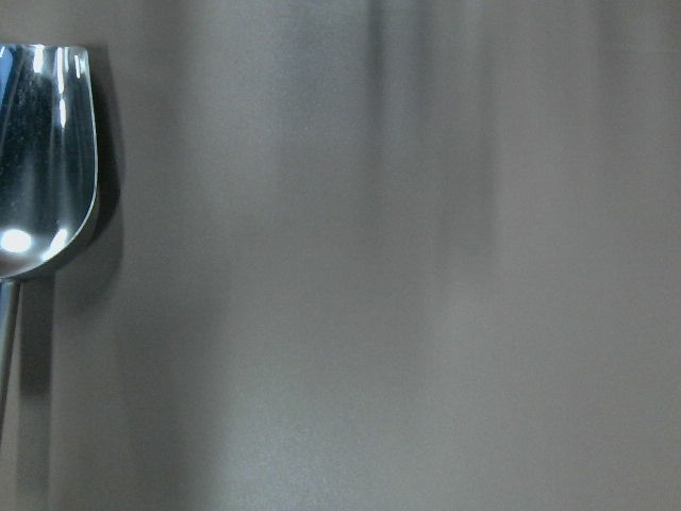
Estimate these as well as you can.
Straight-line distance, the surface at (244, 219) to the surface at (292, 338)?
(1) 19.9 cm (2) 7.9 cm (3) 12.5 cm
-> 2
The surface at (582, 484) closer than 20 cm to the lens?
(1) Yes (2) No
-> 2
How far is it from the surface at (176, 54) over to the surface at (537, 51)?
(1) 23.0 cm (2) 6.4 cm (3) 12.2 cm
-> 1
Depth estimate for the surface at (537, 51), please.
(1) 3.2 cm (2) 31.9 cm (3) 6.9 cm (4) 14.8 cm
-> 2
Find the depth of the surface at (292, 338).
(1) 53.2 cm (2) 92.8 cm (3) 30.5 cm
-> 3
